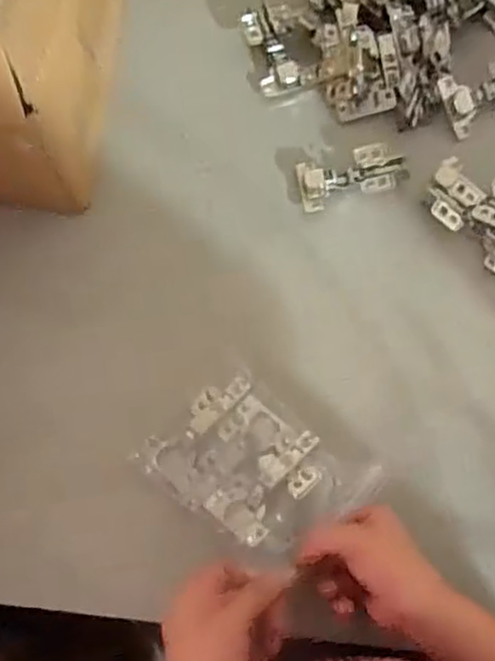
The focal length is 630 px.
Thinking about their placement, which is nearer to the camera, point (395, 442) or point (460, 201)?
point (395, 442)

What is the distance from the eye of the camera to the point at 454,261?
0.609 metres

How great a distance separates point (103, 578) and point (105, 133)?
44.6cm

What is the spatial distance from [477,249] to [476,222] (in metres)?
0.026

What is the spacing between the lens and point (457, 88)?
677 mm

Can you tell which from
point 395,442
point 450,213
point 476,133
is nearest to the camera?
point 395,442

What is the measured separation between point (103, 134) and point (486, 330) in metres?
0.432

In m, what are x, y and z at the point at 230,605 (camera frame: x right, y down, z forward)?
(-0.010, 0.191, 0.408)

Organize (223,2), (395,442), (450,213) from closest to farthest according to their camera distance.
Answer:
1. (395,442)
2. (450,213)
3. (223,2)

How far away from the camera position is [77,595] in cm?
50.6

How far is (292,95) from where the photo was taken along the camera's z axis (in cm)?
71.5

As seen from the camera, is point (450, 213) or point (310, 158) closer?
point (450, 213)

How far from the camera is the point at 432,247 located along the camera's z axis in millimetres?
611

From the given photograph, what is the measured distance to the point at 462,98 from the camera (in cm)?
67.7

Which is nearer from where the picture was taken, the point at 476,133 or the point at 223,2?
the point at 476,133

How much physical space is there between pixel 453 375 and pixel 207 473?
23.8 centimetres

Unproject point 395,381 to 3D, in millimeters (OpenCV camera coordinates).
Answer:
(136, 52, 559)

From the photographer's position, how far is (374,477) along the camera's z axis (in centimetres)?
50.1

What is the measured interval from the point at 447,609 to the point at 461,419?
0.192 metres

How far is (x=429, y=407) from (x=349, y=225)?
7.72 inches

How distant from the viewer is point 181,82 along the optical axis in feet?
2.315

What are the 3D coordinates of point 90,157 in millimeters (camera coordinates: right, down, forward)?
(-147, -157, 675)

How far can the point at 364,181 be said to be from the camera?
25.19 inches
